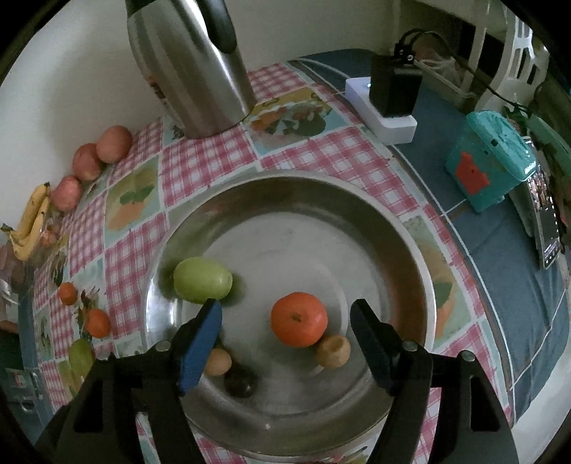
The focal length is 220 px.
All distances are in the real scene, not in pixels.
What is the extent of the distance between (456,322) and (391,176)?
15.3cm

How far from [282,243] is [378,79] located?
7.62 inches

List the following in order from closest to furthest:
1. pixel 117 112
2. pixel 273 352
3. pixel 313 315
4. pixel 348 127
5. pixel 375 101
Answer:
1. pixel 313 315
2. pixel 273 352
3. pixel 375 101
4. pixel 348 127
5. pixel 117 112

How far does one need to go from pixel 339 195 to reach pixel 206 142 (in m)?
0.199

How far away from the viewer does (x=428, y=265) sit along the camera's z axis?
16.1 centimetres

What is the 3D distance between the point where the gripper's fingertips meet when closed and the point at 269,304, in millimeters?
49

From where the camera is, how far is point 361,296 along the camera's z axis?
0.162 meters

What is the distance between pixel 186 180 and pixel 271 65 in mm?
291

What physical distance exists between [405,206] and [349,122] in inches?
4.94

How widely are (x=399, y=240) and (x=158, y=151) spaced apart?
33.5cm

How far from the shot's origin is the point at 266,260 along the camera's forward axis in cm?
18.7

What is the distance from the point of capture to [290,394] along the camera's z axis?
5.74 inches

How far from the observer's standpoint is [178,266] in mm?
164

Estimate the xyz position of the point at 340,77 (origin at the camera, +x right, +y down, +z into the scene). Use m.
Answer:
(0.088, -0.266, 0.266)

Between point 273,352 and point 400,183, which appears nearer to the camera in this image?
point 273,352

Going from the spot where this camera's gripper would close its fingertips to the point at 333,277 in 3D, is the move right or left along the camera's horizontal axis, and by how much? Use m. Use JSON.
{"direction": "right", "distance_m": 0.038}

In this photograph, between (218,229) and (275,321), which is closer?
(275,321)

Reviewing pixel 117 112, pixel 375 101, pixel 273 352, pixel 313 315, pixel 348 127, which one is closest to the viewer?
pixel 313 315

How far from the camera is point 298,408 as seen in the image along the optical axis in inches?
5.51

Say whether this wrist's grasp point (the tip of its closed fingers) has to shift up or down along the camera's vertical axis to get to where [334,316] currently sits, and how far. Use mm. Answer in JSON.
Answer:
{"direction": "down", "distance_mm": 19}

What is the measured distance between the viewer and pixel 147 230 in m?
0.223

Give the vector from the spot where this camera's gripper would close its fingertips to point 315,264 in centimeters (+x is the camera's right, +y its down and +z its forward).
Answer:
(2.4, -2.1, 5.0)

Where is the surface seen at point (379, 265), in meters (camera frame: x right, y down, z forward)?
(0.074, 0.016, 0.161)

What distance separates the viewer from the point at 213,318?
0.099m

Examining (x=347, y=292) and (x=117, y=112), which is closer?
(x=347, y=292)

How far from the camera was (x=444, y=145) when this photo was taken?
0.655 ft

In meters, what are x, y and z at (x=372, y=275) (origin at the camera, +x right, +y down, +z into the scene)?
(0.069, 0.024, 0.164)
